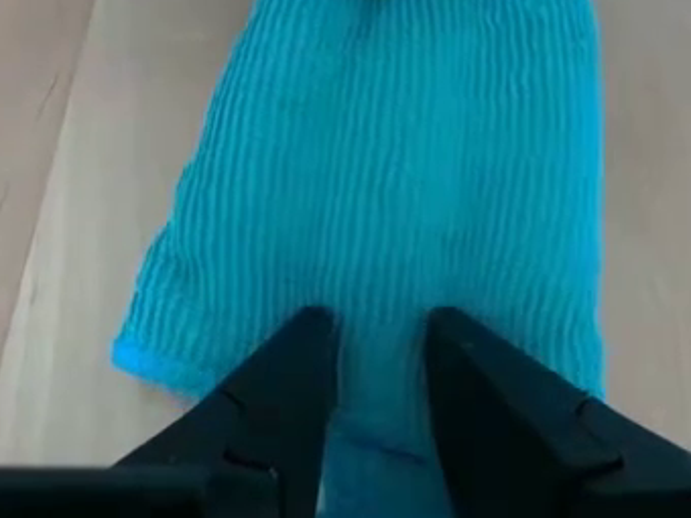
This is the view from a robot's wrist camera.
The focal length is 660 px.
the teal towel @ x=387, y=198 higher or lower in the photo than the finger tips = higher
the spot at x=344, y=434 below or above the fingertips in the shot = below
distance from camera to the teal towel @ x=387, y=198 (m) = 0.12
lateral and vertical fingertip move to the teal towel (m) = right 0.00, up 0.02
